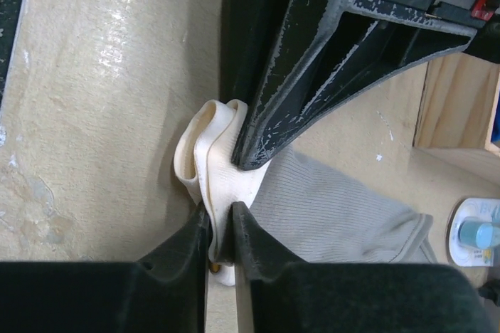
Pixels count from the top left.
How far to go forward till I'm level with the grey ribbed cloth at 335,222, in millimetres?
23 millimetres forward.

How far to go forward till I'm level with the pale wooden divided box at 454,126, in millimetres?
91 millimetres forward.

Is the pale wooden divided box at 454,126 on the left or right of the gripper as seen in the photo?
Right, no doubt.

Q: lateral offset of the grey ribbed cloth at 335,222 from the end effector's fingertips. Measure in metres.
Maybe 0.075 metres to the right.

